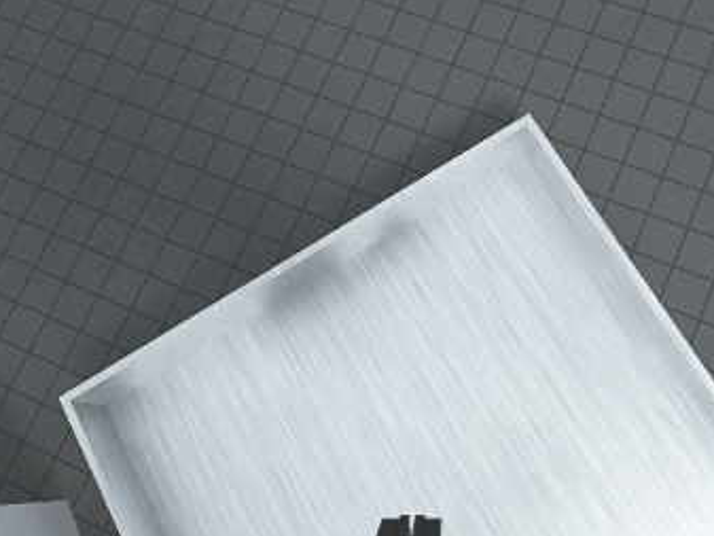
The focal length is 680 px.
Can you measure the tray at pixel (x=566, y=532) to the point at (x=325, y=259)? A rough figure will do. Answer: 5 in
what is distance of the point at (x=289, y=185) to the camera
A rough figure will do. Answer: 11 in
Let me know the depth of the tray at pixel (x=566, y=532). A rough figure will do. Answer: 8 in
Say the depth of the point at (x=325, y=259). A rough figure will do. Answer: 10 in
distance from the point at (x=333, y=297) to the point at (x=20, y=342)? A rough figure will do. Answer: 5 in
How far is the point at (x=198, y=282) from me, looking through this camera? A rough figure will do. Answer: 11 in
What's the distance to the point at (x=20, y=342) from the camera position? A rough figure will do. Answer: 11 in
